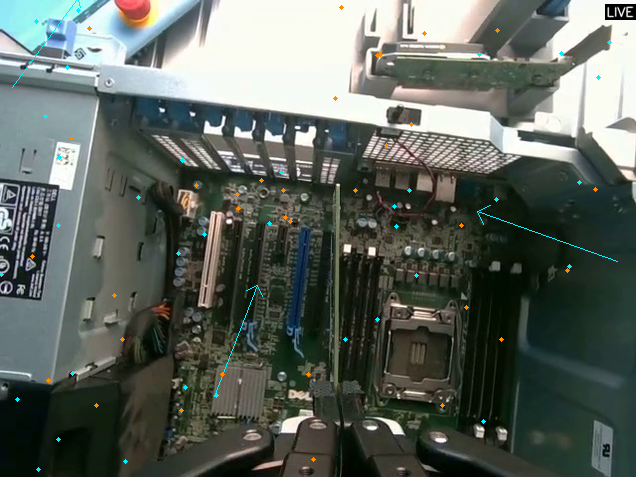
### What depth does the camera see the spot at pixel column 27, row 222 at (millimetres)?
Roughly 215 millimetres

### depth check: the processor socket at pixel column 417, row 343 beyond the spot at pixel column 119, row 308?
Yes

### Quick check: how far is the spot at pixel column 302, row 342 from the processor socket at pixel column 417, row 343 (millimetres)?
Roughly 106 millimetres

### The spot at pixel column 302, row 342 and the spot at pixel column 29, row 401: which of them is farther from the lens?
The spot at pixel column 302, row 342

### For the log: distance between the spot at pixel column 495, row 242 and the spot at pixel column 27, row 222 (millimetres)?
Roughly 365 millimetres

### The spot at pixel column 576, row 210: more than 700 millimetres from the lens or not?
No

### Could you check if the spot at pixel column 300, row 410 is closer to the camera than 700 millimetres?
Yes

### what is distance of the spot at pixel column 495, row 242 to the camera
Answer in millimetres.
Roughly 370 millimetres

